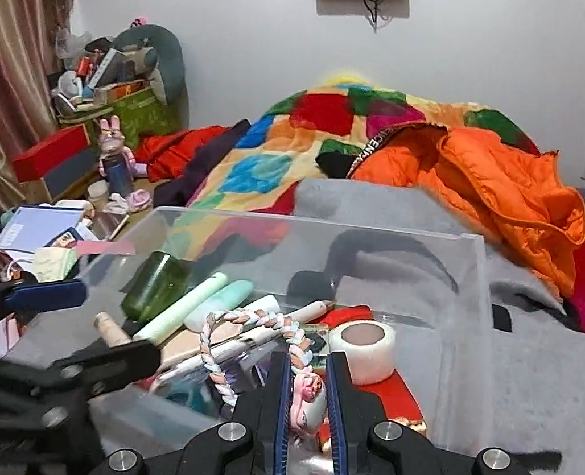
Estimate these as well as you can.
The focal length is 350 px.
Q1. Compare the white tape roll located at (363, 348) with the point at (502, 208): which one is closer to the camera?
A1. Going with the white tape roll located at (363, 348).

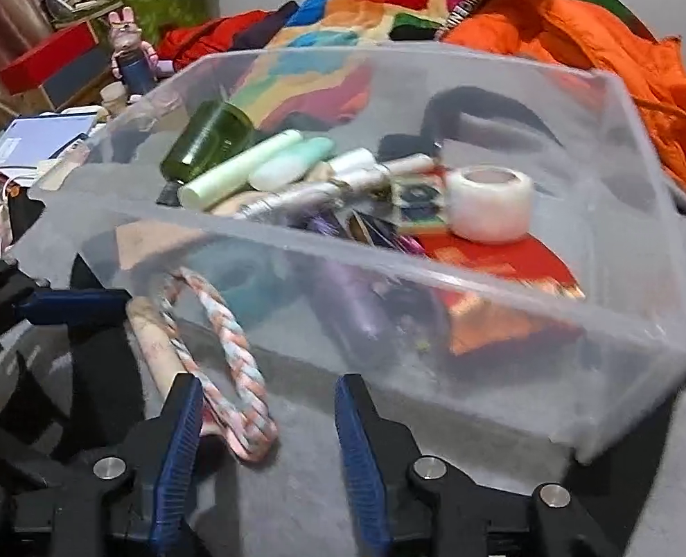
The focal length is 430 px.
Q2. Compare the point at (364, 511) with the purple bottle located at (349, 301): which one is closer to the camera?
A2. Going with the point at (364, 511).

